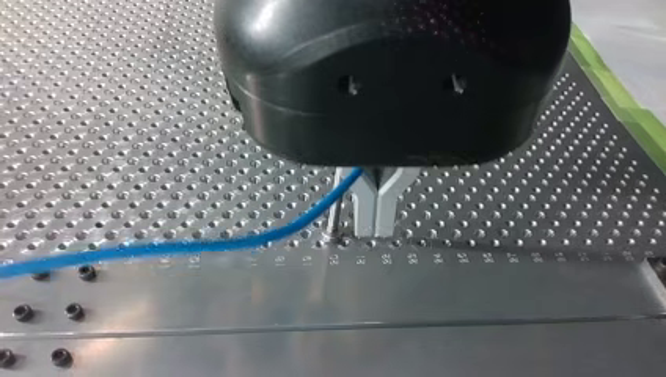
**Question:** The spot at column 118, row 19 is how far from the camera, in inches?
**Answer:** 22.1 in.

**Question:** The spot at column 197, row 27 is how far from the camera, in inches?
**Answer:** 22.4 in.

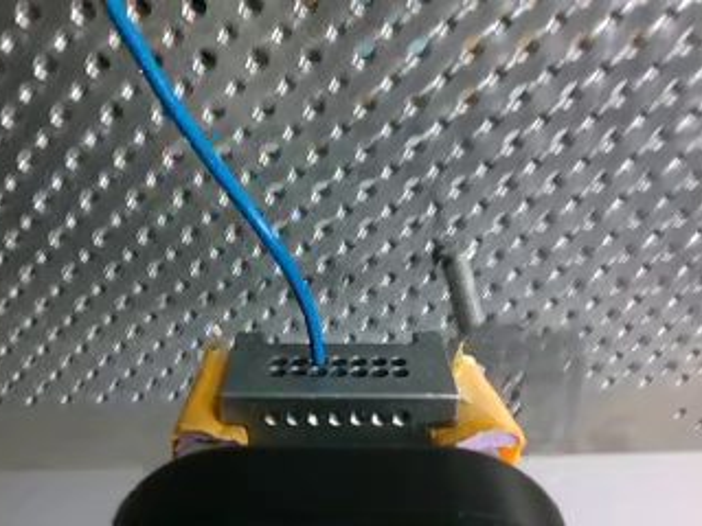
**Question:** The spot at column 266, row 494 is how far from the camera, in inches?
**Answer:** 3.0 in.

**Question:** The spot at column 431, row 325 is how far from the camera, in inches?
**Answer:** 13.4 in.

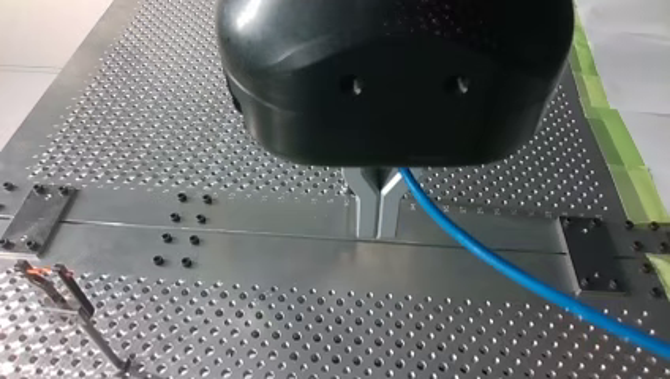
**Question:** The spot at column 602, row 157 is how far from the camera, in inches?
**Answer:** 25.1 in.

**Question:** The spot at column 190, row 70 is how far from the camera, in inches?
**Answer:** 29.4 in.

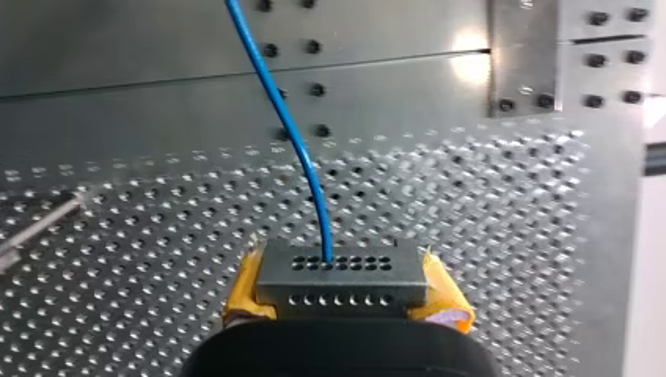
**Question:** The spot at column 465, row 222 is how far from the camera, in inches?
**Answer:** 15.4 in.

**Question:** The spot at column 446, row 113 is how far from the camera, in inches?
**Answer:** 14.3 in.

